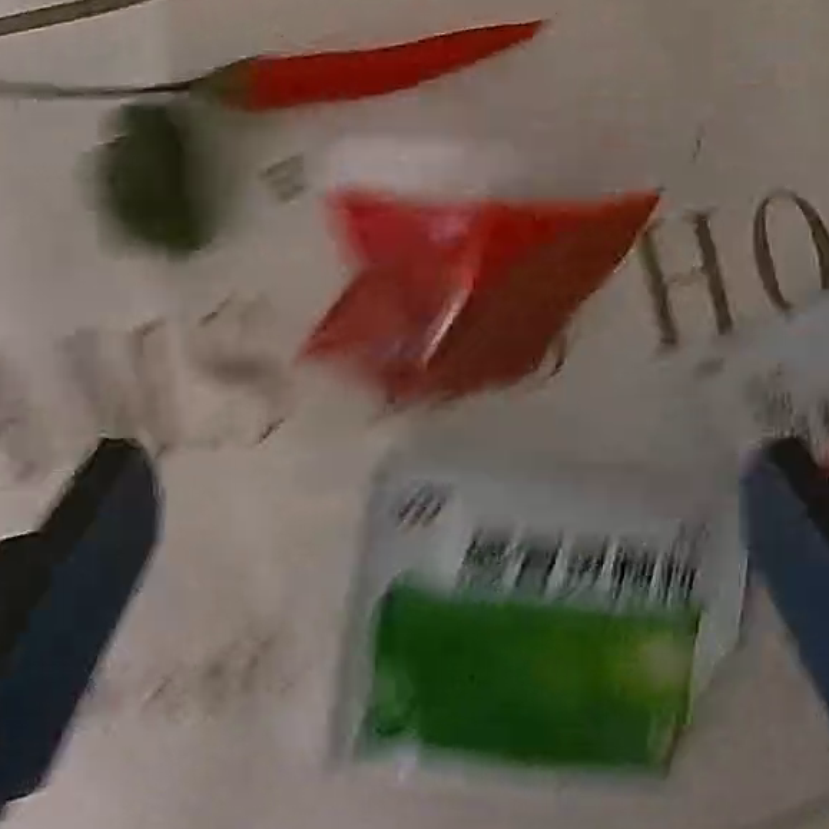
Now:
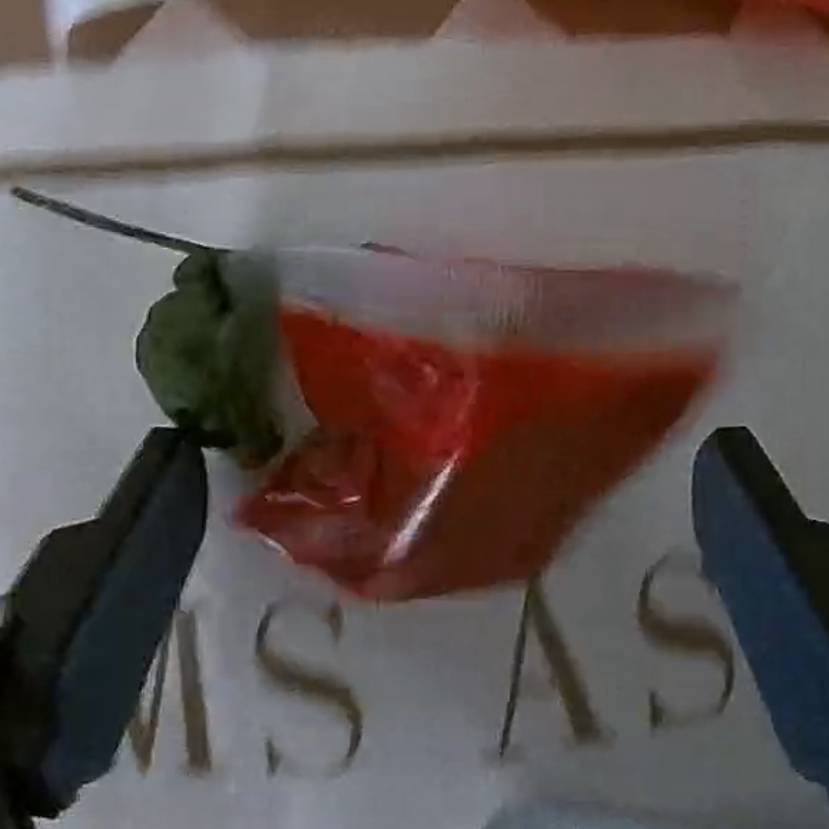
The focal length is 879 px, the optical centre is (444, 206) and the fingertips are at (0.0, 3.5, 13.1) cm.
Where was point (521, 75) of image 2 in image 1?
out of view
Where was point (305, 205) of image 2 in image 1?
[207, 18]
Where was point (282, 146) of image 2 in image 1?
out of view
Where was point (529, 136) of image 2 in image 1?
out of view
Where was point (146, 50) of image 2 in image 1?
out of view
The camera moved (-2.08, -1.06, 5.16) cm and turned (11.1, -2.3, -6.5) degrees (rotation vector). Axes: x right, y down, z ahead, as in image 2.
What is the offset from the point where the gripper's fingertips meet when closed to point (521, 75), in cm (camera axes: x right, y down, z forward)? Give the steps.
Match in image 1: out of view, so can't triangulate
Depth by eye ≈ 17.5 cm
Right of the camera = (x − centre x) × depth ÷ focal length = (521 − 444) × 17.5 ÷ 879 = 1.5 cm
Down from the camera = (y − centre y) × depth ÷ focal length = (75 − 206) × 17.5 ÷ 879 = -2.6 cm
Offset = (right, down, depth) − fingertips = (1.5, -2.6, 17.5) − (0.0, 3.5, 13.1) = (1.5, -6.1, 4.4) cm
Between the fingers? no
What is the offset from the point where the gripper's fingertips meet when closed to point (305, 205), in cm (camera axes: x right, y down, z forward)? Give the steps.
Match in image 1: (207, 18)
Lens distortion: too large to triangulate
Depth by eye ≈ 15.9 cm
Right of the camera = (x − centre x) × depth ÷ focal length = (305 − 444) × 15.9 ÷ 879 = -2.5 cm
Down from the camera = (y − centre y) × depth ÷ focal length = (205 − 206) × 15.9 ÷ 879 = 0.0 cm
Offset = (right, down, depth) − fingertips = (-2.5, 0.0, 15.9) − (0.0, 3.5, 13.1) = (-2.5, -3.5, 2.8) cm
Between the fingers? no
